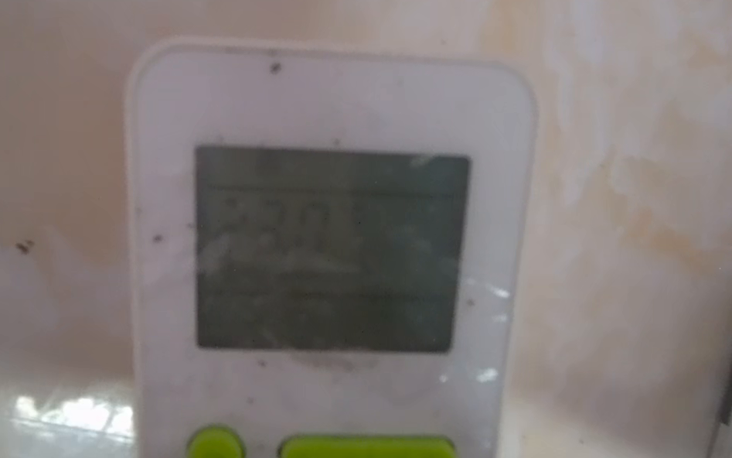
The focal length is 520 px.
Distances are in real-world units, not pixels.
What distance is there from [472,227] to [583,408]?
5.60 inches

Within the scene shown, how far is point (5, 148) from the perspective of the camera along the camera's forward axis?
3.60 inches

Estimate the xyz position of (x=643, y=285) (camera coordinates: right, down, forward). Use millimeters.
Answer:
(92, 18, 185)

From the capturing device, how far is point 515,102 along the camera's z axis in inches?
2.81

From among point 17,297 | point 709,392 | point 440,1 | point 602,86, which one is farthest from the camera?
point 709,392

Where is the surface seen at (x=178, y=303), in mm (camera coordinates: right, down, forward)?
(-26, 9, 67)

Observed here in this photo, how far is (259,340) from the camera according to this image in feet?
0.227

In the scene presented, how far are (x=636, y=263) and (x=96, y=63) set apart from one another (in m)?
0.169

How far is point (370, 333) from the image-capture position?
0.072 m

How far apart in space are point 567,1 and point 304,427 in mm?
124

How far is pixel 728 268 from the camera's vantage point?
203mm

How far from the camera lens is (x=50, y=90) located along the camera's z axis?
93 millimetres

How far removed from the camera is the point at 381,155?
6.8 cm

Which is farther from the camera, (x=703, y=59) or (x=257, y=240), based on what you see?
(x=703, y=59)

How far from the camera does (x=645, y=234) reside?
0.180m

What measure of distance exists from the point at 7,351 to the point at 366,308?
0.080 m

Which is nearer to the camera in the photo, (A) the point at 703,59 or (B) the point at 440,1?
(B) the point at 440,1

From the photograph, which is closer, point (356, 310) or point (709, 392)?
point (356, 310)

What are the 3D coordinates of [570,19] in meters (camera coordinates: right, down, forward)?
(0.053, -0.052, 0.146)

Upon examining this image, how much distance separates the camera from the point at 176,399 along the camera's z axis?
0.228ft

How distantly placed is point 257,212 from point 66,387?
0.243ft

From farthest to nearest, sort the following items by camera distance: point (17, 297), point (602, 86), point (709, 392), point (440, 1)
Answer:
point (709, 392) → point (602, 86) → point (440, 1) → point (17, 297)
